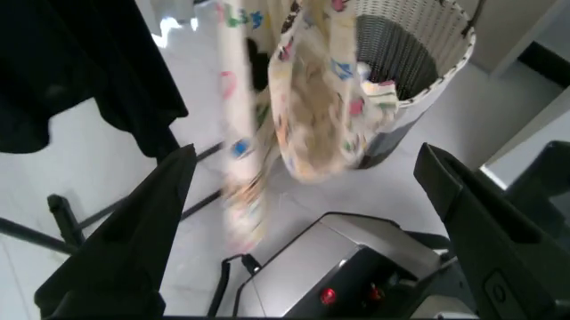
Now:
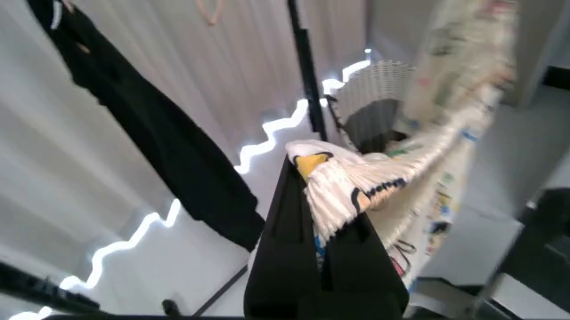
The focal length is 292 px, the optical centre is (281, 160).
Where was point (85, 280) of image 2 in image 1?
out of view
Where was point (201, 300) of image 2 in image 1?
[103, 203]
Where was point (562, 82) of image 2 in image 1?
[535, 62]
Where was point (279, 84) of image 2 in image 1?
out of view
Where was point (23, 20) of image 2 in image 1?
out of view
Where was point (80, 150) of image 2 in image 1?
out of view
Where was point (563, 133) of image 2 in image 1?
[520, 112]
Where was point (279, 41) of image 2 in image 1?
out of view
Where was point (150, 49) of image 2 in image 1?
out of view
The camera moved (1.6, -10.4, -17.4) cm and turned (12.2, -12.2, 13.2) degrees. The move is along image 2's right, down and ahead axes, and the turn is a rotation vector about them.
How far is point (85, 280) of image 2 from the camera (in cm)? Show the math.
In image 1: out of view, so can't triangulate
Depth ≈ 123.8 cm
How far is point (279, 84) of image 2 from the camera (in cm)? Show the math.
In image 1: out of view, so can't triangulate
Depth ≈ 144.9 cm
